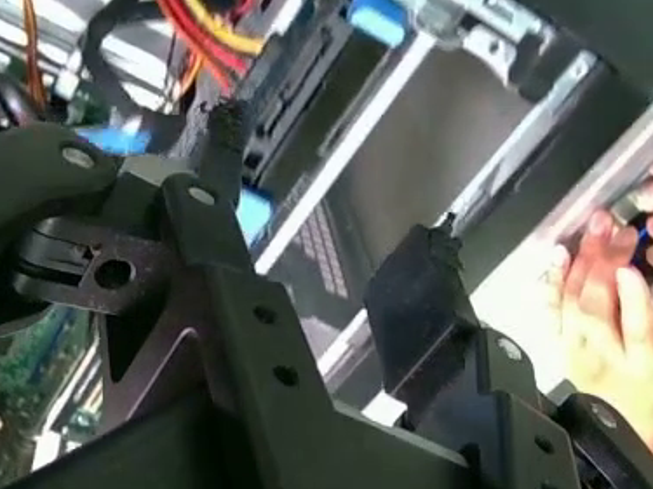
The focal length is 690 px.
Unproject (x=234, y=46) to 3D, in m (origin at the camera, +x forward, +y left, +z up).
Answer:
(0.176, 0.024, 0.051)

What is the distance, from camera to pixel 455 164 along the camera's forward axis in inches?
10.85

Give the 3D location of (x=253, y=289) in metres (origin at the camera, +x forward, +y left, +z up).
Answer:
(0.089, 0.010, -0.006)

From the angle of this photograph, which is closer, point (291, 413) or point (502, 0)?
point (291, 413)

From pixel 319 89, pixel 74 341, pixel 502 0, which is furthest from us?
pixel 74 341

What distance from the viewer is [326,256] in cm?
31.0

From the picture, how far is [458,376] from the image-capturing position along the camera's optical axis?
0.382 ft

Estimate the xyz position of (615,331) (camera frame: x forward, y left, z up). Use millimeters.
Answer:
(452, -182, -55)

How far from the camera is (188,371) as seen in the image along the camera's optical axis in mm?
90

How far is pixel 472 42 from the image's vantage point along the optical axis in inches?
8.17

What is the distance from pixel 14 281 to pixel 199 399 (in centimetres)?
3.4

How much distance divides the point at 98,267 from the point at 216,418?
0.110ft

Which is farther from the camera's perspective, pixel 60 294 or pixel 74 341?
pixel 74 341

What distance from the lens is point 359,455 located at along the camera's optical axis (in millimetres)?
74

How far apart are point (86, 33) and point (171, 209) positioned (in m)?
0.21

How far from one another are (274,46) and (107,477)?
0.13m

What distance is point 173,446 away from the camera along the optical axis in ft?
0.23

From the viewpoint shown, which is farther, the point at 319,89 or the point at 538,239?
the point at 538,239

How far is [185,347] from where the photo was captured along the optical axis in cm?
8.9

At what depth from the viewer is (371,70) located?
21.3cm

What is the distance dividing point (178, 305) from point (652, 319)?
0.40m

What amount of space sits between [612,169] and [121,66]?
0.30 m

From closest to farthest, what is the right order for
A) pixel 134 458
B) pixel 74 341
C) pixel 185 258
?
1. pixel 134 458
2. pixel 185 258
3. pixel 74 341
